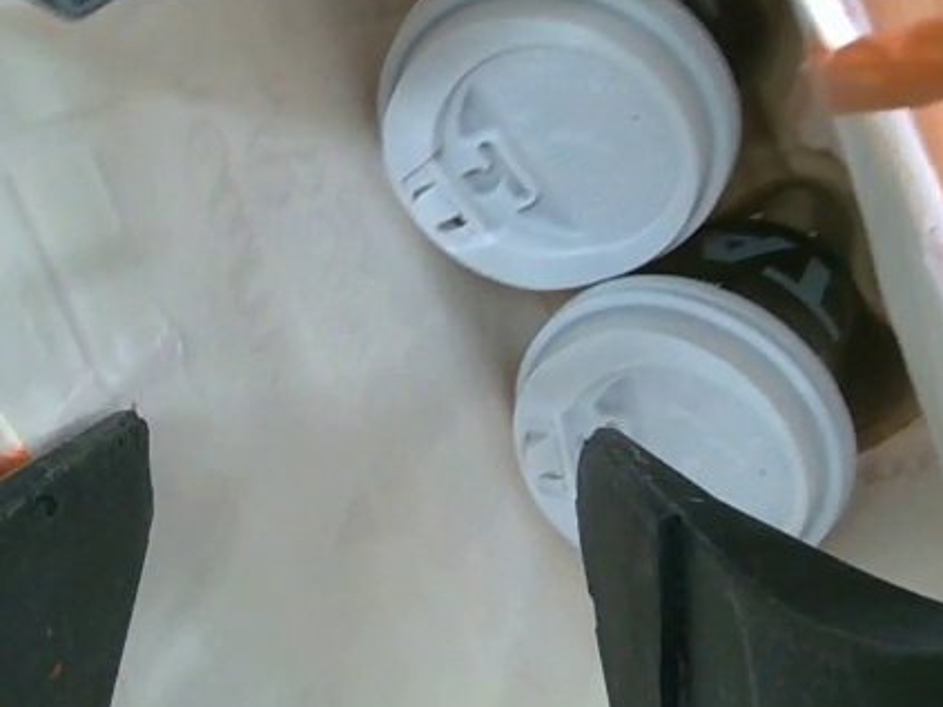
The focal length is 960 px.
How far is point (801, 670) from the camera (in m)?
0.06
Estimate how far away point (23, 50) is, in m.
0.15
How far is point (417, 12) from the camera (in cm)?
23.4
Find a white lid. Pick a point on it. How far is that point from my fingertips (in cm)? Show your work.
Where the fingertips would meet: pixel (362, 436), depth ≈ 14.9 cm
White lid: pixel (558, 97), depth ≈ 23.5 cm
Ahead = object depth − fingertip depth = 23.5 − 14.9 = 8.6 cm
Right of the fingertips ≈ 4.5 cm
Down from the fingertips ≈ -7.3 cm
Distance = √(ahead² + right² + down²) = √(8.6² + 4.5² + (-7.3)²) = 12.1 cm
